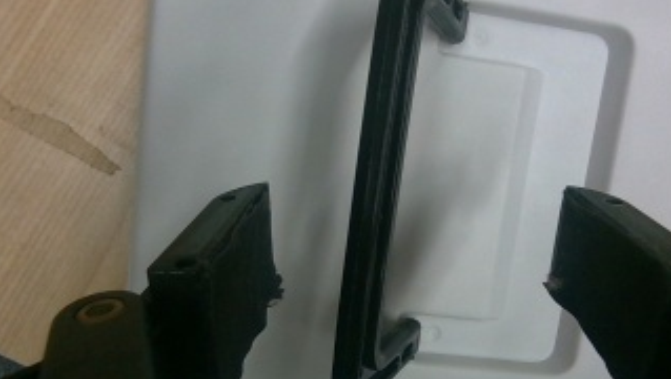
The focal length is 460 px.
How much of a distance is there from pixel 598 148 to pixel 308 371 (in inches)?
4.72

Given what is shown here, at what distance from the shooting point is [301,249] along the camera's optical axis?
148 millimetres

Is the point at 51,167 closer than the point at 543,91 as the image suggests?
No

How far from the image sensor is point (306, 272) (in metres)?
0.149

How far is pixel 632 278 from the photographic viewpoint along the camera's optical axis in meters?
0.074

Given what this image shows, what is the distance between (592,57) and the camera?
13.9 centimetres

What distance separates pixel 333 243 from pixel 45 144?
0.355ft

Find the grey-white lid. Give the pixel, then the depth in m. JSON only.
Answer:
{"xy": [242, 76], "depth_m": 0.143}

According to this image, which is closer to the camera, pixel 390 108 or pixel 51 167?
pixel 390 108

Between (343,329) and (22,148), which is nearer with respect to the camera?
(343,329)

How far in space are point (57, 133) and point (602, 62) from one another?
18.5cm

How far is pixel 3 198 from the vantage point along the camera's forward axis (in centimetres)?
17.1

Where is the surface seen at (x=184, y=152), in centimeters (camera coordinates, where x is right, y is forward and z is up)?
(-4.6, 14.5, 1.1)

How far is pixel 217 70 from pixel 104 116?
2.06 inches

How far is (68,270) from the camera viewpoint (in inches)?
6.81

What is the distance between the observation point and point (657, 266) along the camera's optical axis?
0.068 meters

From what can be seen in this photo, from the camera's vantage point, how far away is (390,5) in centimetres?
9.6

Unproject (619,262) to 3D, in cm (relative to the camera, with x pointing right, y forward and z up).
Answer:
(5.1, 7.7, -1.3)

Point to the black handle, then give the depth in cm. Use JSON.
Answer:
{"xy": [388, 180], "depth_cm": 10.1}
